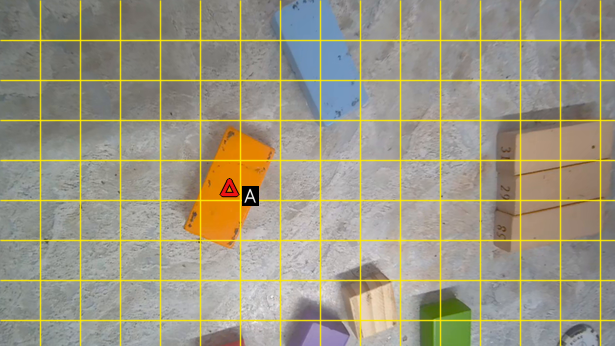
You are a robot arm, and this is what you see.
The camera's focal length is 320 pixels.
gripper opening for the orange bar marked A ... 28 mm
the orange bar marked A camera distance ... 174 mm
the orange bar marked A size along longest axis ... 57 mm
